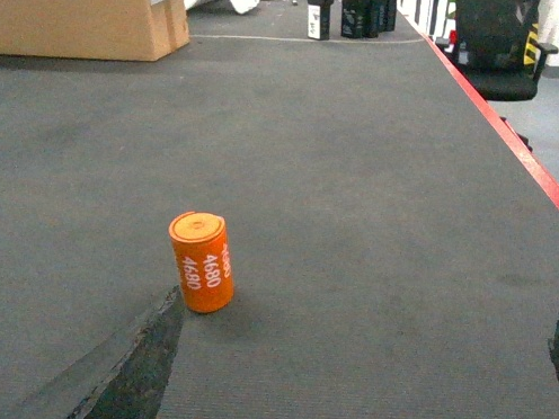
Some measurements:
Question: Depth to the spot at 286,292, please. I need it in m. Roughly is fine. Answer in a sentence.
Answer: Looking through the camera, the spot at 286,292 is about 0.43 m away.

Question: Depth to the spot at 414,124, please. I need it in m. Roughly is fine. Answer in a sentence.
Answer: Looking through the camera, the spot at 414,124 is about 0.82 m away.

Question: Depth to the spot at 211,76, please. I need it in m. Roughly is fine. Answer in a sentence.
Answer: Looking through the camera, the spot at 211,76 is about 1.08 m away.

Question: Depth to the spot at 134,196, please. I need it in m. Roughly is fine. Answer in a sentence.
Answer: Looking through the camera, the spot at 134,196 is about 0.59 m away.

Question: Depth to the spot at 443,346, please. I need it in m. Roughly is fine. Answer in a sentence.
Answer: Looking through the camera, the spot at 443,346 is about 0.37 m away.

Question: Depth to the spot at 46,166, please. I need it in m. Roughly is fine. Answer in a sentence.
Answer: Looking through the camera, the spot at 46,166 is about 0.68 m away.

